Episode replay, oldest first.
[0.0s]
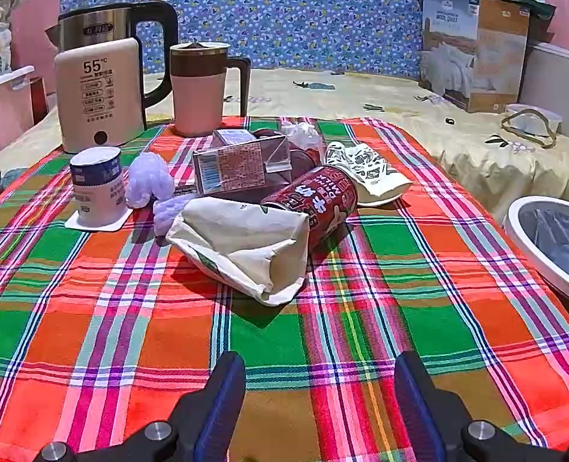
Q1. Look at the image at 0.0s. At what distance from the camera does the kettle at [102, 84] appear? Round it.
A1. about 18 in

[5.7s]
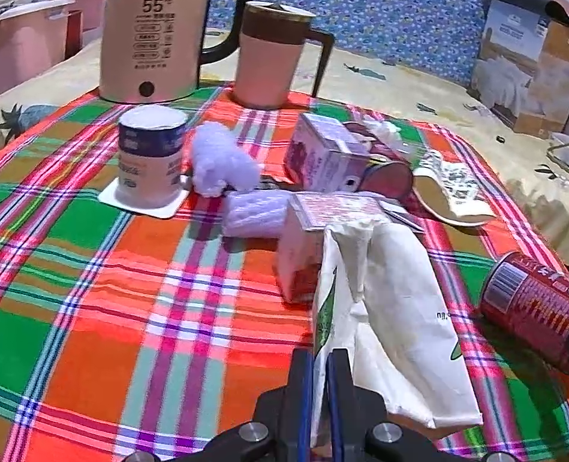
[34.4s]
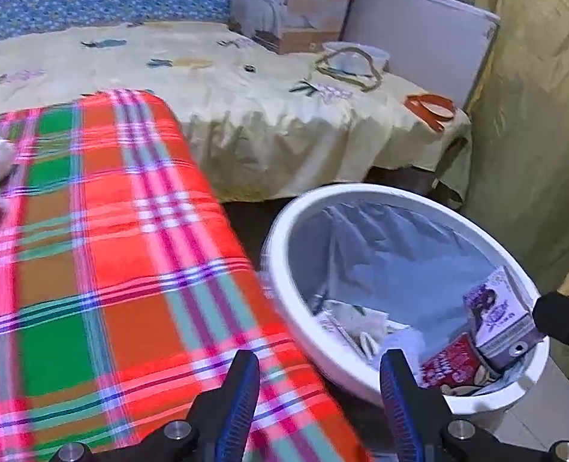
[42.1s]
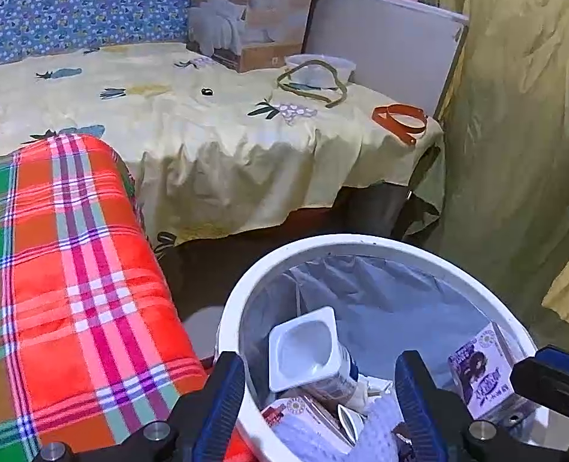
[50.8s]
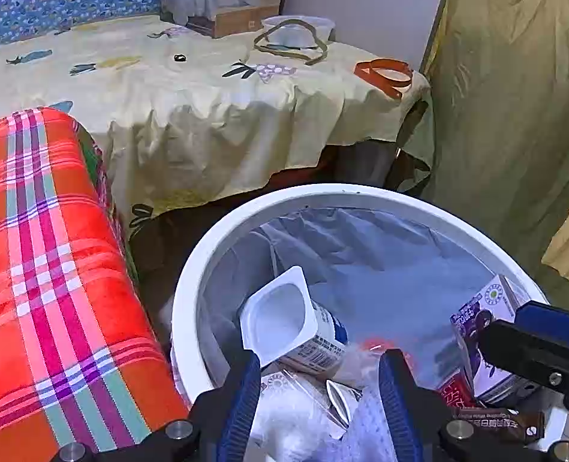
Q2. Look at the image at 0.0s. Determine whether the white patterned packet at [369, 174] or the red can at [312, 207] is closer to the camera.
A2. the red can

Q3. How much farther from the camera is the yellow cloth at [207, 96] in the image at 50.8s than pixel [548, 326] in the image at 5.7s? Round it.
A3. 17 in

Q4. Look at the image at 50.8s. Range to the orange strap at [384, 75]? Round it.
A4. about 33 in

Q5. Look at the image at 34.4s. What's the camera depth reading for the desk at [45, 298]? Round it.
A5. about 7 in

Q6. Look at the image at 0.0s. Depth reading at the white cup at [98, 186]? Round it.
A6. about 11 in

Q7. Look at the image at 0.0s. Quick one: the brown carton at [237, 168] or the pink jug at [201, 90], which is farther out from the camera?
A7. the pink jug

